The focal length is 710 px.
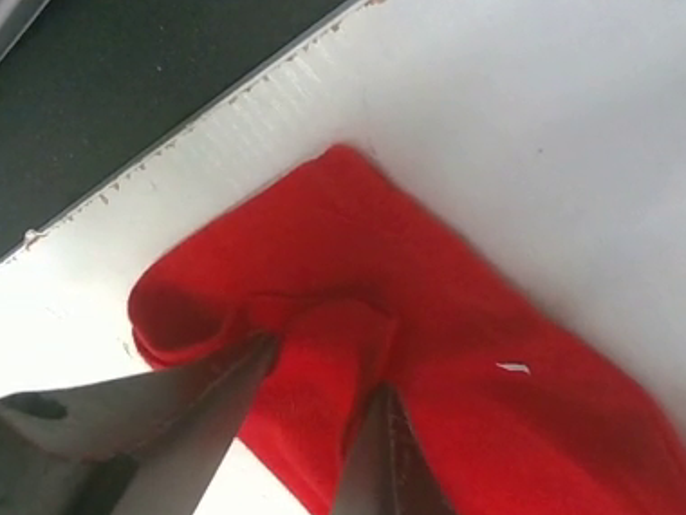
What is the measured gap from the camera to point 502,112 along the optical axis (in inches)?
4.05

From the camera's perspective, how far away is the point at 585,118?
0.10 metres

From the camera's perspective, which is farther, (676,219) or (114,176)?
(114,176)

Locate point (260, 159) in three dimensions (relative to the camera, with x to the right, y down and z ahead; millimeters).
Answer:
(-14, -17, 122)

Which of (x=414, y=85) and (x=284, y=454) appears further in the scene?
(x=284, y=454)

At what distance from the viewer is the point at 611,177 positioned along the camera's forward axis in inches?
4.03

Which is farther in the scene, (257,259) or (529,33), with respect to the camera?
(257,259)

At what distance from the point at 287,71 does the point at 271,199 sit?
0.92 inches

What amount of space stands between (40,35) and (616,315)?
0.365ft

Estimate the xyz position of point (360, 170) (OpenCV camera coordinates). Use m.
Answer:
(0.003, -0.014, 0.115)

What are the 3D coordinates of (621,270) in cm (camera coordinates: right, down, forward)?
(4.2, 0.2, 10.9)

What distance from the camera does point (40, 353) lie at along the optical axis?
0.610ft

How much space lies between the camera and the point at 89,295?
0.533ft

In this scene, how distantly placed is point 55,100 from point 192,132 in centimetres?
3.2

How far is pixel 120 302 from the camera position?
16.0cm

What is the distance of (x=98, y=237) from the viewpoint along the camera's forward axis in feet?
0.49

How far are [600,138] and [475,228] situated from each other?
24mm

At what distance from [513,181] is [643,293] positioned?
0.03 meters

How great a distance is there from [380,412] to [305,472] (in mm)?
38

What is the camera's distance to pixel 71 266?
15.8cm

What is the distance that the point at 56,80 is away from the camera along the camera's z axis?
0.13m
